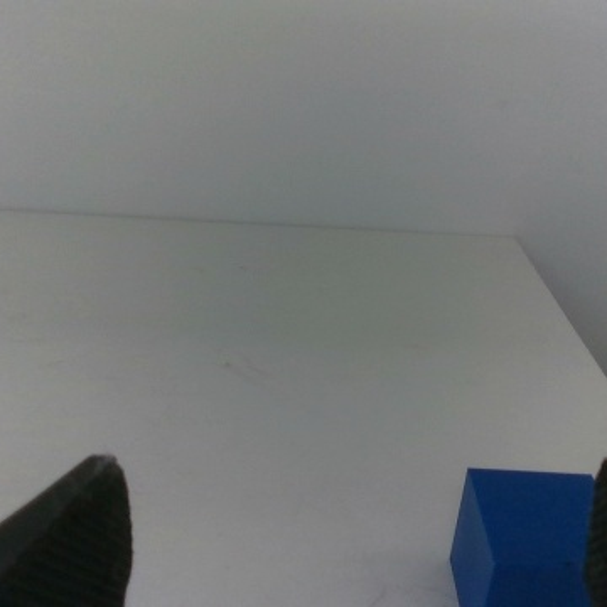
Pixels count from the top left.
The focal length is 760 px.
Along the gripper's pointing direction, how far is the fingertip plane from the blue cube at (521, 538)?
About 0.121 m
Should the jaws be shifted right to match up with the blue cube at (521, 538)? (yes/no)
Yes
